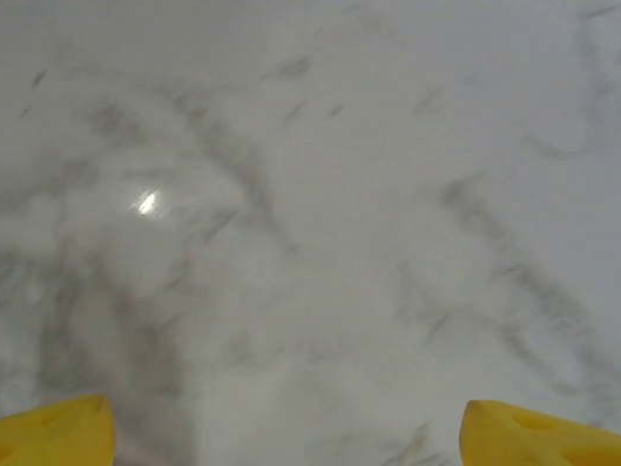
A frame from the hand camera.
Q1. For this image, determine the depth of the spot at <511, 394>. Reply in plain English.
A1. About 166 millimeters.

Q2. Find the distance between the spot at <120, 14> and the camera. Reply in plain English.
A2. 208 millimeters or so.

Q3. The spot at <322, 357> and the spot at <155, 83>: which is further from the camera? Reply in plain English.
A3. The spot at <155, 83>, I'd say.

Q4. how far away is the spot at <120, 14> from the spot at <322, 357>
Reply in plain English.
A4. ~176 millimeters

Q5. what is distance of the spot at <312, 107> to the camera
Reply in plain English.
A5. About 193 millimeters.

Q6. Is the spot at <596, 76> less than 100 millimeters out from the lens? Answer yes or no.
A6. No.

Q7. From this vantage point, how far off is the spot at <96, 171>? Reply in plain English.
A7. I'd say 192 millimeters.

